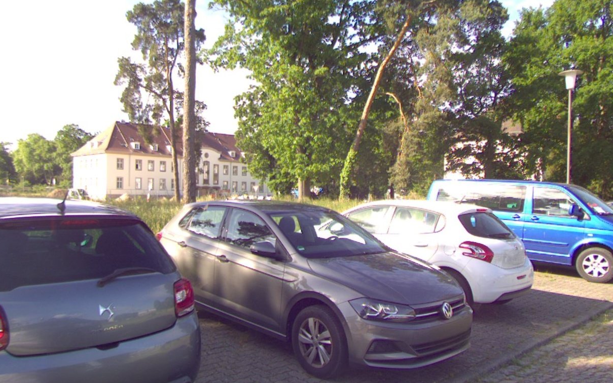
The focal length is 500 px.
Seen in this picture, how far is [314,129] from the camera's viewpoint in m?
41.9

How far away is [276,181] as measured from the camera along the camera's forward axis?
6869 cm

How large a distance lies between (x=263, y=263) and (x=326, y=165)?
3781 cm

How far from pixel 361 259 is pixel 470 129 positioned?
4814cm

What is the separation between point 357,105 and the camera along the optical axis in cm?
4914

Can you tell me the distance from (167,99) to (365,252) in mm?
52170

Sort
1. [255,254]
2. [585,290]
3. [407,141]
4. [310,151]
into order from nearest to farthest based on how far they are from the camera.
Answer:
[255,254]
[585,290]
[407,141]
[310,151]

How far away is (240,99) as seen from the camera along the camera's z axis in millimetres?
71670

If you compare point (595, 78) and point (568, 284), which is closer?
point (568, 284)

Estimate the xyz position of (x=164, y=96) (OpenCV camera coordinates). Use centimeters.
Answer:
(-1554, -995, 5362)

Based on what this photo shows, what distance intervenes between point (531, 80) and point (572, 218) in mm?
53839

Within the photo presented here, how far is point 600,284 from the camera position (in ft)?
32.2

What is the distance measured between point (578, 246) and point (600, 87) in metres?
49.0

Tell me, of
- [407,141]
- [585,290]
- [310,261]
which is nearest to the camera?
[310,261]

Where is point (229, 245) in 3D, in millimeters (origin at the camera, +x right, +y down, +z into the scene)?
(-821, 561, 5299)

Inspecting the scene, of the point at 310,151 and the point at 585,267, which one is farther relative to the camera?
the point at 310,151

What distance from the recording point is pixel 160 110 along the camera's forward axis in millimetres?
53406

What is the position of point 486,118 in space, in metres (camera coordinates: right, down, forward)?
(15.13, -5.96, 44.62)

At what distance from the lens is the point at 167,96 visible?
53.6 metres

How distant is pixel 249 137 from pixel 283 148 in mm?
24044

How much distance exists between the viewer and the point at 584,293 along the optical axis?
348 inches

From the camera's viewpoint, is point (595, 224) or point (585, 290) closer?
point (585, 290)

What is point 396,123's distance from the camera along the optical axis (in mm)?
40658
